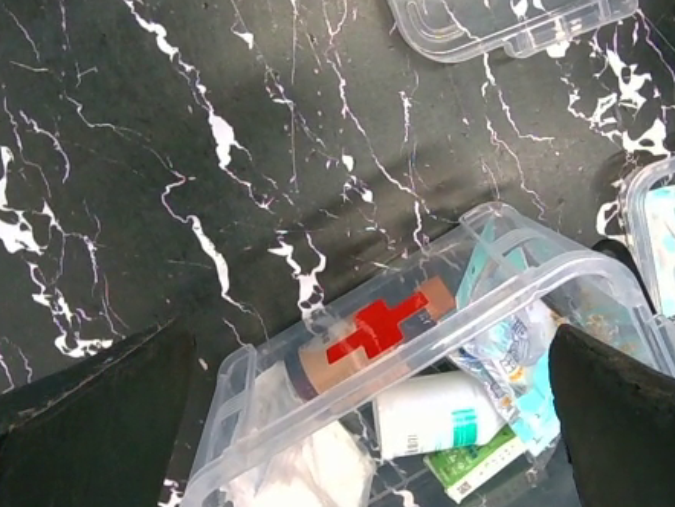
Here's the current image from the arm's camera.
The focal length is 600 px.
depth to the spot at (413, 116) = 0.329 m.
distance camera to the spot at (373, 405) = 0.383 m.
the spot at (298, 132) depth from viewpoint = 0.327 m.
camera range to the spot at (165, 506) = 0.391 m.
the spot at (440, 17) range from camera = 0.313 m.
measured distance the spot at (125, 209) to the spot at (214, 266) = 0.056 m.
